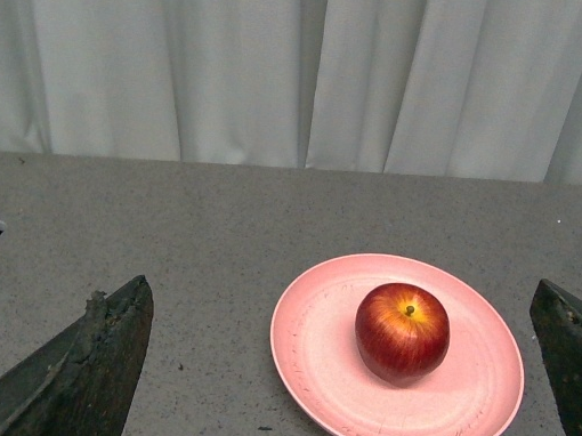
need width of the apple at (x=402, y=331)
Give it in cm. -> Maybe 7.8 centimeters.
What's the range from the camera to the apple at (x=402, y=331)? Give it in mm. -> Depth: 365 millimeters.
